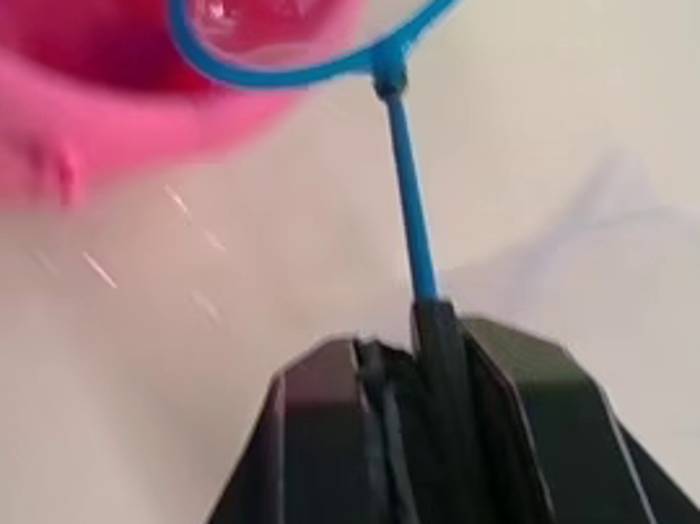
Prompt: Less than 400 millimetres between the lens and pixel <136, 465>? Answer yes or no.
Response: yes

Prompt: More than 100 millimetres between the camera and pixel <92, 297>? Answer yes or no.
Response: yes

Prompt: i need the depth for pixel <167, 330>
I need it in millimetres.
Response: 260 millimetres

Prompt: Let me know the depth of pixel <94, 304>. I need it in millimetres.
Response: 253 millimetres

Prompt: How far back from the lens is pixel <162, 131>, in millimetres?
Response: 195 millimetres

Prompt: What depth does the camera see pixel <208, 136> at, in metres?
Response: 0.203 metres

